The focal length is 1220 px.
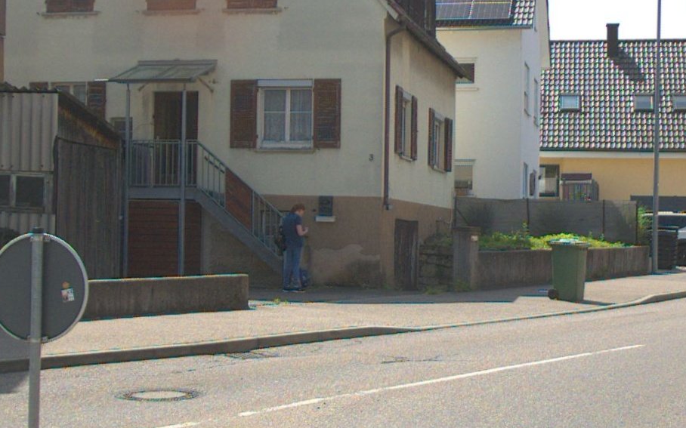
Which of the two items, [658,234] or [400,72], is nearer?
[400,72]

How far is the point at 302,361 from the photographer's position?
12.6 metres

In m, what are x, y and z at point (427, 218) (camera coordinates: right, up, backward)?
(2.01, -0.10, -29.02)

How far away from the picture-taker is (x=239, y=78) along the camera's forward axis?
82.5 feet

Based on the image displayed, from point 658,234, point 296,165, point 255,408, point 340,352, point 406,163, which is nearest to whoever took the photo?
point 255,408

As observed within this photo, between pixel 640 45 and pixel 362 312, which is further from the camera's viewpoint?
pixel 640 45

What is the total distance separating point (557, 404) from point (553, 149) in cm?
3827

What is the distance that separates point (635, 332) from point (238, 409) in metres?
7.84

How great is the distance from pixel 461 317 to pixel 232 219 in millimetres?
6997

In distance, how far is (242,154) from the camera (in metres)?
25.0

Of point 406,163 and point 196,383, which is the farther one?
point 406,163

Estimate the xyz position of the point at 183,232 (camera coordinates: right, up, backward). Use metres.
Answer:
(-3.13, -0.34, -24.21)

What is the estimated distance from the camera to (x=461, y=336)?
50.4ft

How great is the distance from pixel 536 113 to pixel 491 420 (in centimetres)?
3381

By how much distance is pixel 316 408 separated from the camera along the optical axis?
9232mm

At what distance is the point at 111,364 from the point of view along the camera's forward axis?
1243cm

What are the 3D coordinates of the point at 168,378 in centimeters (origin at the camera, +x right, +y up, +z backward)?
(-162, -145, -1137)

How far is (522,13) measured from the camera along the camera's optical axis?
35.7m

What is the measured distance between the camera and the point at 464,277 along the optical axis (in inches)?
931

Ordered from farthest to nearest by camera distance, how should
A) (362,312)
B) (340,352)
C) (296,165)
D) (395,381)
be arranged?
(296,165)
(362,312)
(340,352)
(395,381)

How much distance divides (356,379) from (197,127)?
60.6 ft

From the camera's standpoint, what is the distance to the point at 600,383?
35.0ft

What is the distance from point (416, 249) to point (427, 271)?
25.5 inches
